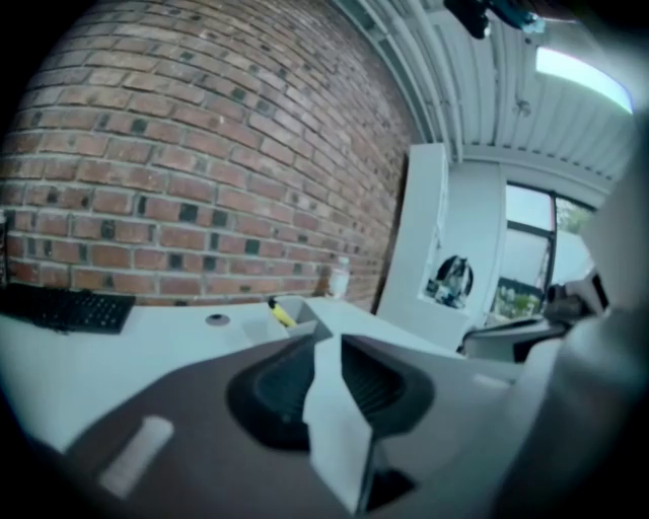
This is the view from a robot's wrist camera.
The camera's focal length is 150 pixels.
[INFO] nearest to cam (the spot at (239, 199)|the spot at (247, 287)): spot at (239, 199)
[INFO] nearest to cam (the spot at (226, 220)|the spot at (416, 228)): spot at (226, 220)
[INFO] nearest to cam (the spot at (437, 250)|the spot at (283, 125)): spot at (283, 125)
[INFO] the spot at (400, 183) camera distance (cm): 102.8
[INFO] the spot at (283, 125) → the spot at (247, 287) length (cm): 50.6
